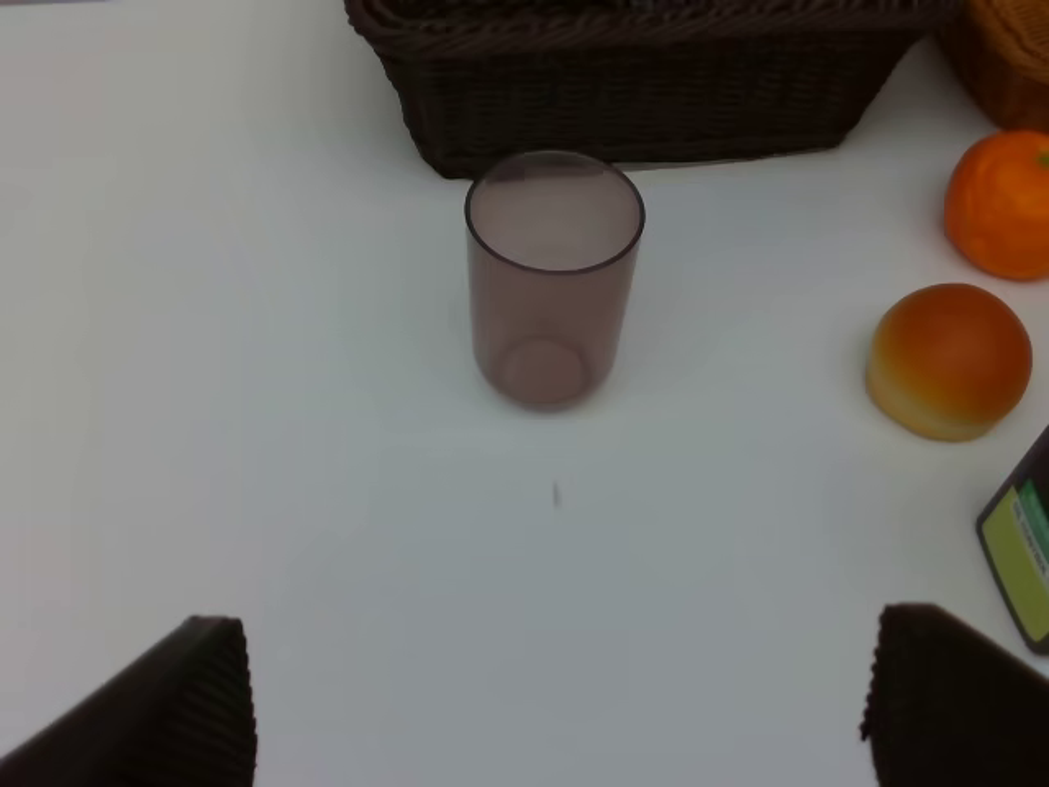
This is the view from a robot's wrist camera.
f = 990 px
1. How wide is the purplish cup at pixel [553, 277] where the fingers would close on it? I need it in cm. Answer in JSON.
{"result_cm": 6.2}
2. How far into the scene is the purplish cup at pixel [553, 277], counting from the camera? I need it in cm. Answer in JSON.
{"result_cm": 35.2}
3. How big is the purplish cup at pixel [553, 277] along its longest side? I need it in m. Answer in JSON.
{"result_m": 0.108}
